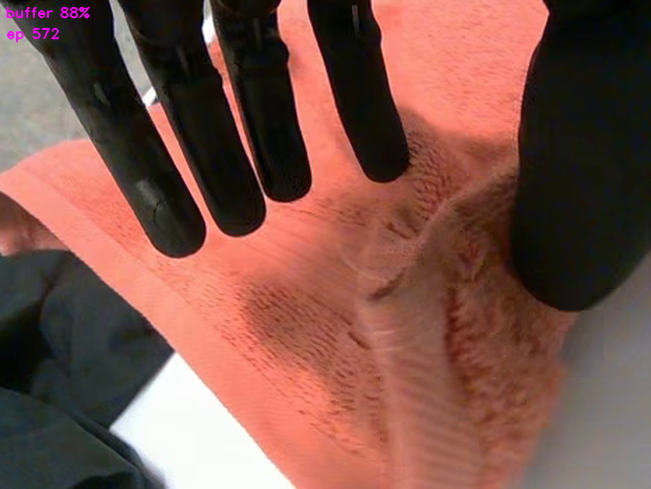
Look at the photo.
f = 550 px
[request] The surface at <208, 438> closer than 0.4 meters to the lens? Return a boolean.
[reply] true
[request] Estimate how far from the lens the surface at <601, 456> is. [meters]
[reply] 0.123 meters
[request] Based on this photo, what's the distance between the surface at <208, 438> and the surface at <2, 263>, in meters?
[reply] 0.231 meters
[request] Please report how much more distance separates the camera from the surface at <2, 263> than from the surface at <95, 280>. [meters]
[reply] 0.083 meters
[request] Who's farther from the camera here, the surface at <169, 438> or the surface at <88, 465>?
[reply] the surface at <169, 438>
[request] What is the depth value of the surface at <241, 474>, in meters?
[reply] 0.185 meters
